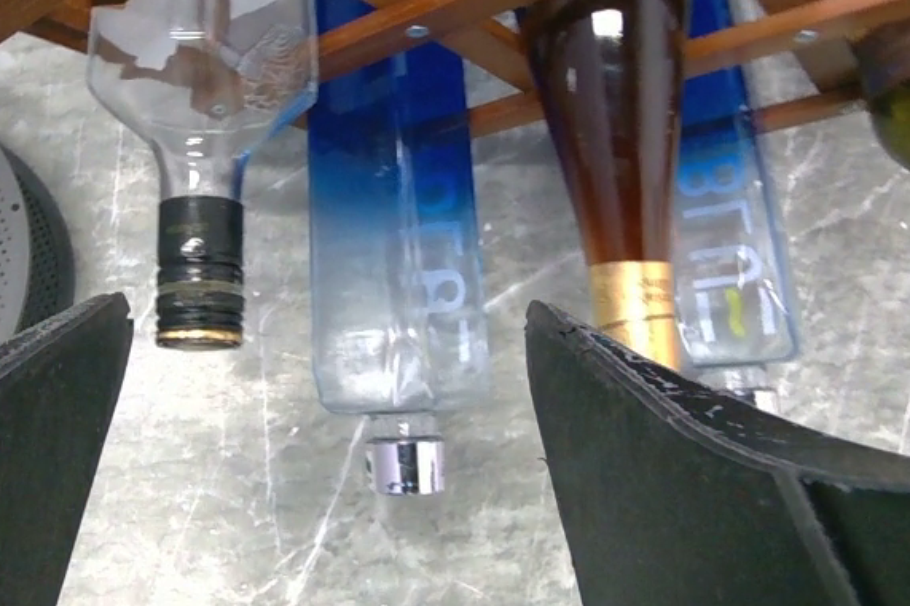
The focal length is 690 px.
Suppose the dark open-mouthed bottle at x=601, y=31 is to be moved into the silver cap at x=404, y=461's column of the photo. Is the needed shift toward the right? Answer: No.
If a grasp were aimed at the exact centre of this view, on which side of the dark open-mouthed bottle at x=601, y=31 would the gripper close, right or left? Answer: Left.
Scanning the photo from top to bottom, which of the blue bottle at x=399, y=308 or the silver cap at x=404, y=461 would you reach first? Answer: The blue bottle.
